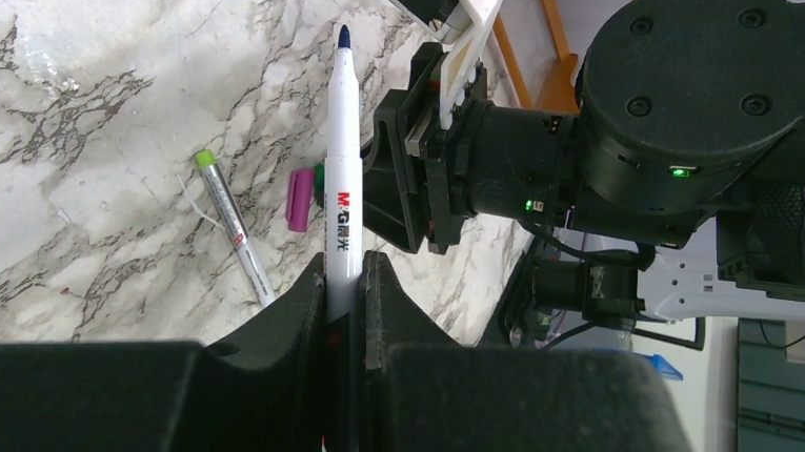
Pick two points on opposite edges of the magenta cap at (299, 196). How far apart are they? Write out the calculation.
True span ≈ 4.0 cm
Edges: (295, 230), (303, 169)
Span in the image = √((303 − 295)² + (230 − 169)²) = 62 px
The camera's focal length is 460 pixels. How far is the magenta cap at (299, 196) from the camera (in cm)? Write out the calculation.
Depth = focal length × true span / span in the image = 460 × 4.0 / 62 = 29.7 cm
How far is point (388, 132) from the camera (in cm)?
21.5
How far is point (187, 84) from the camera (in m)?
0.246
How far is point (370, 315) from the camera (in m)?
0.091
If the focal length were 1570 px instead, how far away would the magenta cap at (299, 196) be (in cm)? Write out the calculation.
Depth = focal length × true span / span in the image = 1570 × 4.0 / 62 = 101.3 cm
